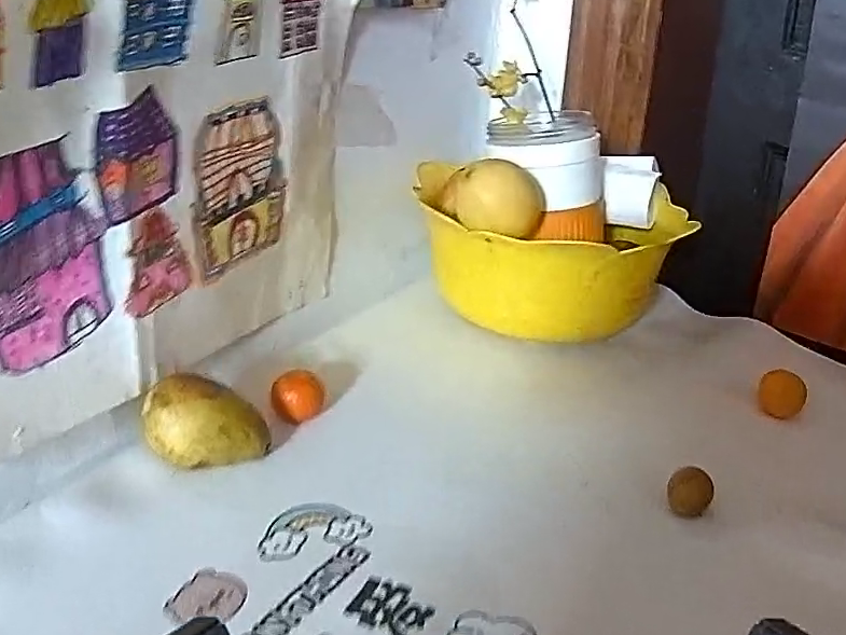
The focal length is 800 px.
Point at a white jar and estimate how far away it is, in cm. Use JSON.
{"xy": [568, 169], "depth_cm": 52.5}
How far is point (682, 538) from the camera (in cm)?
41.8
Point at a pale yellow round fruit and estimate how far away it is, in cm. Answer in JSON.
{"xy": [498, 199], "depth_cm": 49.2}
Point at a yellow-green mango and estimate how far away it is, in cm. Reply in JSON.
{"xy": [203, 420], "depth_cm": 40.1}
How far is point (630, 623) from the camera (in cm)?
36.3
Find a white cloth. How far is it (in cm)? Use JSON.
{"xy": [568, 502], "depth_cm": 43.5}
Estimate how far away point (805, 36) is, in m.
0.701
